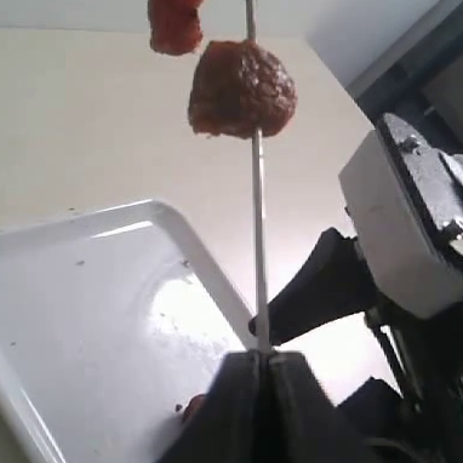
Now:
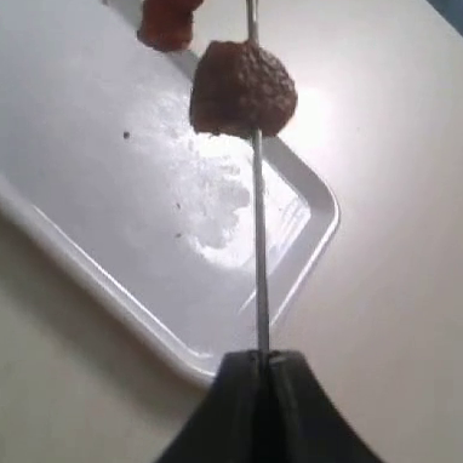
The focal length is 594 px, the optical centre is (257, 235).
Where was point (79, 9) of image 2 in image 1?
[161, 273]
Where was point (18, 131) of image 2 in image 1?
[83, 402]
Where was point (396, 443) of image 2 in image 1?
out of view
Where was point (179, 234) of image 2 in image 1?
out of view
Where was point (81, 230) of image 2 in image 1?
out of view
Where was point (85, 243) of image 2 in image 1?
out of view
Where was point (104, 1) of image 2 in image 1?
[184, 265]
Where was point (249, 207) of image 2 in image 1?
out of view
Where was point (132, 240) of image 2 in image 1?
out of view
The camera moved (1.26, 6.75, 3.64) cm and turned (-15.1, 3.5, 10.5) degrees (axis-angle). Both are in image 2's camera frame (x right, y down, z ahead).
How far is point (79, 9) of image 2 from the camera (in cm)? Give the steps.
Match in image 1: (161, 273)
Lens distortion: small
With the camera's turn undone = (161, 273) rotated by (15.1, -3.5, -10.5) degrees = (116, 136)
Disparity in y = 136 − 9 = 127 px
Pixels from centre = 136 − 235 = -99 px
Depth = (focal length × move down − pixels from centre × move ahead) ÷ disparity = (594 × 6.75 − (-99) × 3.64) ÷ 127 = (4009.5 − (-360.36)) ÷ 127 = 4369.86 ÷ 127 = 34.4 cm
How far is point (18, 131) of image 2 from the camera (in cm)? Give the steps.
Match in image 1: (83, 402)
Lens distortion: small
With the camera's turn undone = (83, 402) rotated by (15.1, -3.5, -10.5) degrees = (70, 275)
Disparity in y = 275 − 131 = 144 px
Pixels from centre = 275 − 235 = 40 px
Depth = (focal length × move down − pixels from centre × move ahead) ÷ disparity = (594 × 6.75 − 40 × 3.64) ÷ 144 = (4009.5 − 145.6) ÷ 144 = 3863.9 ÷ 144 = 26.8 cm
